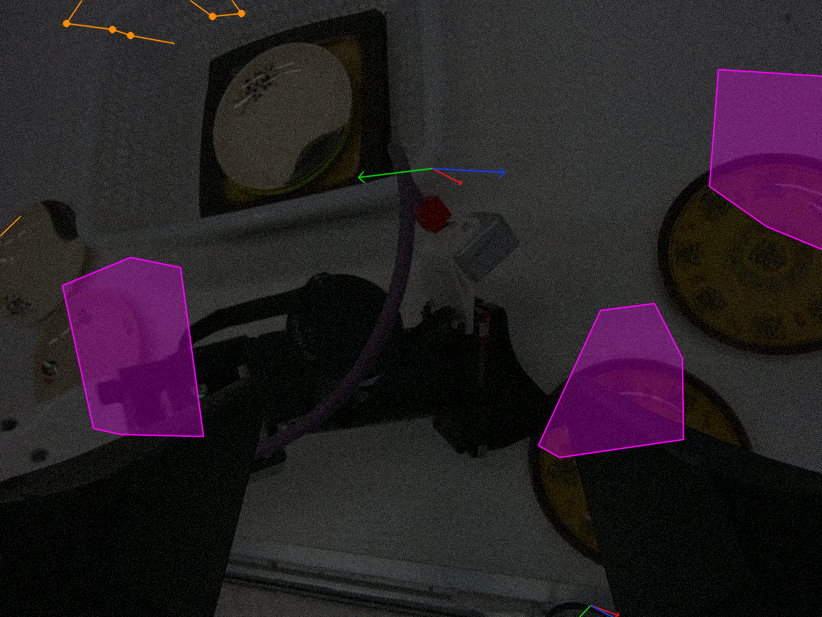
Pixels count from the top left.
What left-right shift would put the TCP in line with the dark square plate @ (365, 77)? left by 4.3 cm
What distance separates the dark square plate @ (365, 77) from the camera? roughly 46.4 cm
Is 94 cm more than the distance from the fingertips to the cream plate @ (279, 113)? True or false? true
